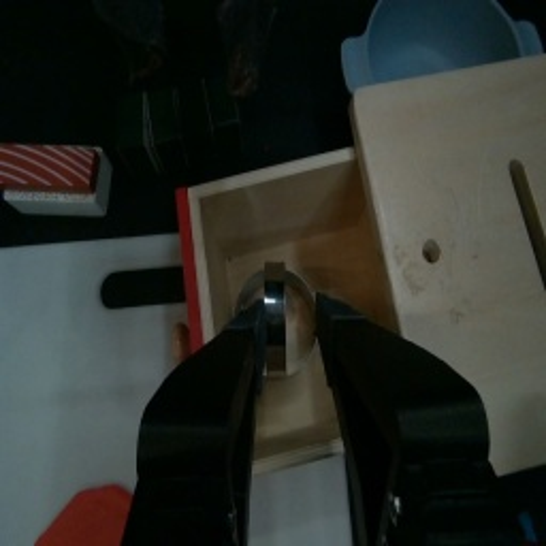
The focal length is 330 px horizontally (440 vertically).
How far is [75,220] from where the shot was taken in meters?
0.271

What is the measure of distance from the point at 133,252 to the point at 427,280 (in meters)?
0.215

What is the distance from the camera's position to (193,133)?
0.823ft

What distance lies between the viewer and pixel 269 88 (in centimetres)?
30.9

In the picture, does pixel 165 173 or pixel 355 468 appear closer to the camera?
pixel 355 468

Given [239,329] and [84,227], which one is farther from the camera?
[84,227]

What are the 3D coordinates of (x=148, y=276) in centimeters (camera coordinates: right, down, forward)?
(-9.8, 0.2, 26.2)

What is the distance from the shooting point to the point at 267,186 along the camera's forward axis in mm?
193

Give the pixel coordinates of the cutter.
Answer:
(288,306)

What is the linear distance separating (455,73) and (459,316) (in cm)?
9.9

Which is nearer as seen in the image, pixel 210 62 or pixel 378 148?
pixel 378 148

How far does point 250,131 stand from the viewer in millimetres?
298

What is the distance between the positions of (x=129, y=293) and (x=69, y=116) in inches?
5.58

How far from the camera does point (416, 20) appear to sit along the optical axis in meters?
0.287

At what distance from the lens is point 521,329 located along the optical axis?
0.150 metres

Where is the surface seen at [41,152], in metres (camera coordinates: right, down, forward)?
(-0.176, -0.069, 0.251)

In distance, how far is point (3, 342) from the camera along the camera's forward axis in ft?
0.815

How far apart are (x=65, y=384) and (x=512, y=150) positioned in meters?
0.304
